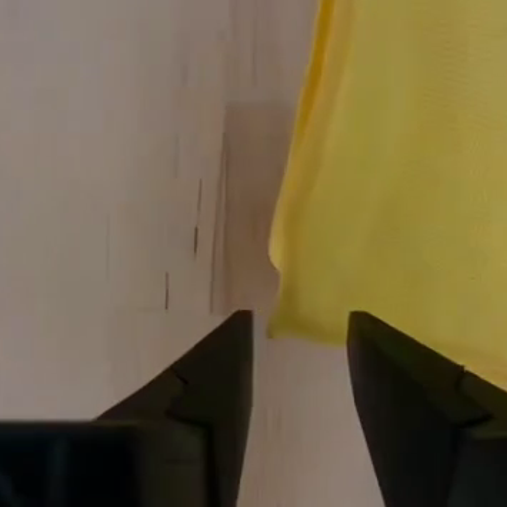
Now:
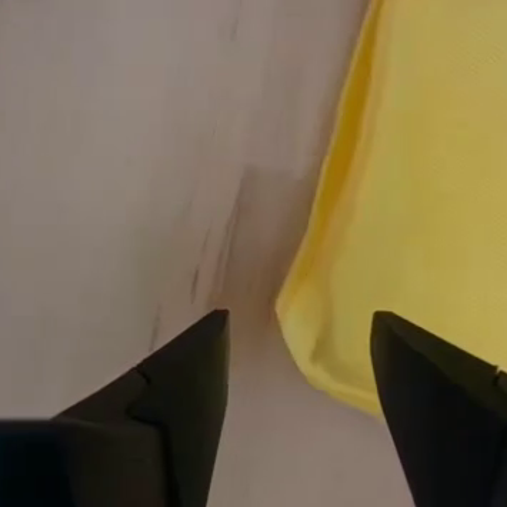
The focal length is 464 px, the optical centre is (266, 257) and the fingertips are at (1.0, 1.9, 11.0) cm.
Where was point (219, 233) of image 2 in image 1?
[211, 183]
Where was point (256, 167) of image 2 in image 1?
[237, 104]
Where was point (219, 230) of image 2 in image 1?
[211, 180]
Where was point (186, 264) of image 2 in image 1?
[186, 223]
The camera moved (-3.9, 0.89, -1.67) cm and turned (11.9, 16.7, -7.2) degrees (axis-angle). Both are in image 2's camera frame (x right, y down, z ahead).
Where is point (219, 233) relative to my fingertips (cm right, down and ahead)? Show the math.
Same point in image 1: (211, 183)
Lens distortion: small
Without the rotation = (211, 183) rotated by (-11.9, -16.7, 7.2) degrees = (71, 263)
Disparity in x = 71 - 219 = -148 px
Pixels from centre = 71 - 266 = -195 px
Depth = (focal length * move right - pixels from centre * move ahead) / disparity = (464 * (-3.9) - (-195) * (-1.67)) / (-148) = (-1809.6 - 325.65) / (-148) = -2135.25 / (-148) = 14.4 cm
Right of the camera = (x - centre x) * depth / focal length = (219 - 266) * 14.4 / 464 = -1.5 cm
Down from the camera = (y - centre y) * depth / focal length = (233 - 257) * 14.4 / 464 = -0.7 cm
From the fingertips = (right, down, depth) - fingertips = (-1.5, -0.7, 14.4) - (1.0, 1.9, 11.0) = (-2.5, -2.6, 3.4) cm
Is that point where the fingertips would close? no
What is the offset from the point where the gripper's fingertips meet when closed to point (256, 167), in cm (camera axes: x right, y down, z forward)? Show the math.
Same point in image 1: (237, 104)
Lens distortion: small
Without the rotation = (237, 104) rotated by (-11.9, -16.7, 7.2) degrees = (113, 189)
Disparity in x = 113 - 256 = -143 px
Pixels from centre = 113 - 266 = -153 px
Depth = (focal length * move right - pixels from centre * move ahead) / disparity = (464 * (-3.9) - (-153) * (-1.67)) / (-143) = (-1809.6 - 255.51) / (-143) = -2065.11 / (-143) = 14.4 cm
Right of the camera = (x - centre x) * depth / focal length = (256 - 266) * 14.4 / 464 = -0.3 cm
Down from the camera = (y - centre y) * depth / focal length = (167 - 257) * 14.4 / 464 = -2.8 cm
From the fingertips = (right, down, depth) - fingertips = (-0.3, -2.8, 14.4) - (1.0, 1.9, 11.0) = (-1.3, -4.7, 3.4) cm
Is that point where the fingertips would close? no
